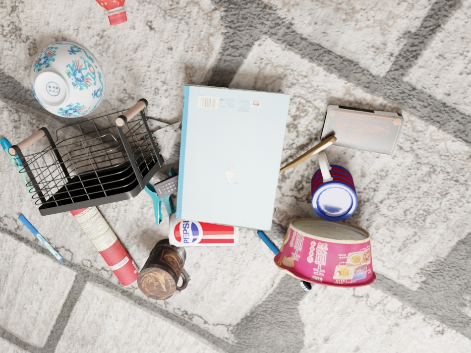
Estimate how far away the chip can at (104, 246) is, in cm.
98.0
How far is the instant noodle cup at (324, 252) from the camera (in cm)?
81.2
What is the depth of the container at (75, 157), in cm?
82.6
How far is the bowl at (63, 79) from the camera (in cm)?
83.3
